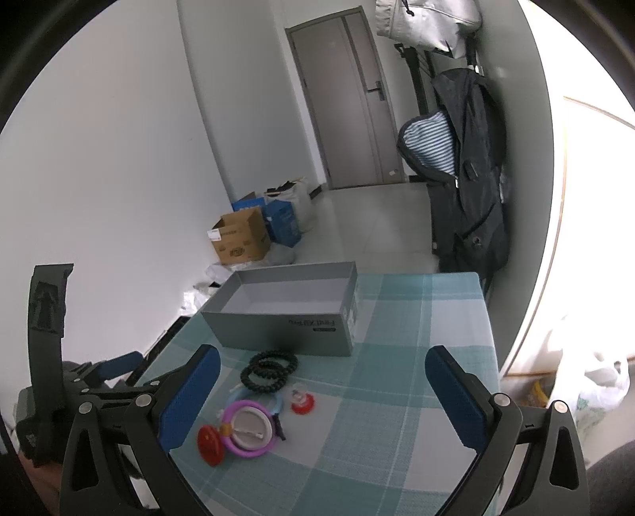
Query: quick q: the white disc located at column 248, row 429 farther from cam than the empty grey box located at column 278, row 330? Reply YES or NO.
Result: NO
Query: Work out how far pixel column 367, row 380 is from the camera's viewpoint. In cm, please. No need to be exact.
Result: ~22 cm
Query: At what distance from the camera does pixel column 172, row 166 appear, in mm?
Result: ~970 mm
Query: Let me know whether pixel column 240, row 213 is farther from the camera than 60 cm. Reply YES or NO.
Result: YES
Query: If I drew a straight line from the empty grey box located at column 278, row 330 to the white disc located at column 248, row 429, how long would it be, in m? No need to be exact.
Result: ~0.11 m
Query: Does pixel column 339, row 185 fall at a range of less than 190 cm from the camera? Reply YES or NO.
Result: NO
